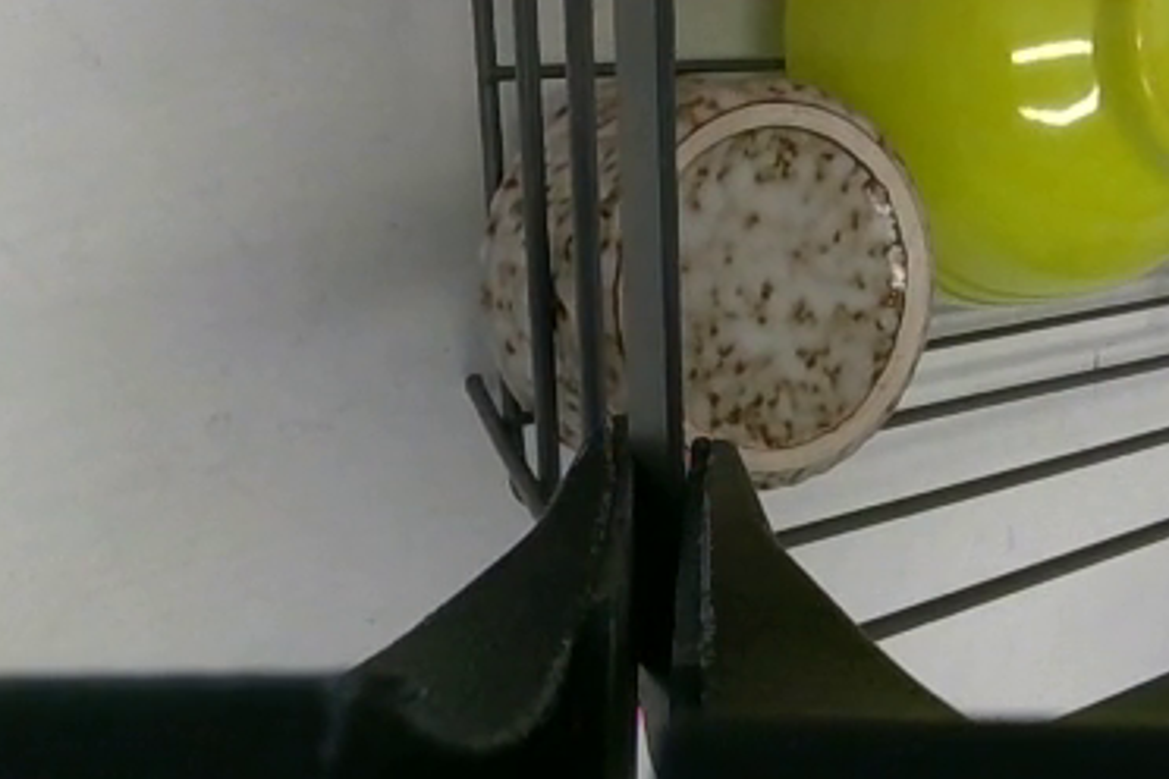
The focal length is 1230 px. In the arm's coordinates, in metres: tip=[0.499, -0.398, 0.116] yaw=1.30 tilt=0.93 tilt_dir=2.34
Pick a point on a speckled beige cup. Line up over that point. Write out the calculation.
Speckled beige cup: at (802, 218)
Going straight down, the gripper lands at: (406, 353)
Error right in the image ≈ 0.042 m
Error up in the image ≈ 0.027 m
Image right, in the arm's axes = (cos(yaw), sin(yaw)) = (cos(1.30), sin(1.30)) = (0.267, 0.964)
Image up, in the arm's axes = (-sin(yaw), cos(yaw)) = (-0.964, 0.267)
Move = error right · image right + error up · image up = 0.042 · (0.267, 0.964) + 0.027 · (-0.964, 0.267) = (-0.015, 0.048) m
New position = tip + move = (0.499, -0.398) + (-0.015, 0.048) = (0.484, -0.350) m
Distance to move = √((-0.015)² + 0.048²) = 0.050 m
Lined up before the move (within 0.02 m)? 0.050 ≥ 0.02, so no
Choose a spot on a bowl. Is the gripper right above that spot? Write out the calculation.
Bowl: at (1066, 4)
Going straight down, the gripper lands at: (406, 353)
Error right in the image ≈ 0.089 m
Error up in the image ≈ 0.063 m
Image right, in the arm's axes = (cos(yaw), sin(yaw)) = (cos(1.30), sin(1.30)) = (0.267, 0.964)
Image up, in the arm's axes = (-sin(yaw), cos(yaw)) = (-0.964, 0.267)
Move = error right · image right + error up · image up = 0.089 · (0.267, 0.964) + 0.063 · (-0.964, 0.267) = (-0.037, 0.103) m
New position = tip + move = (0.499, -0.398) + (-0.037, 0.103) = (0.462, -0.295) m
Distance to move = √((-0.037)² + 0.103²) = 0.109 m
Lined up (within 0.02 m)? 0.109 ≥ 0.02, so no
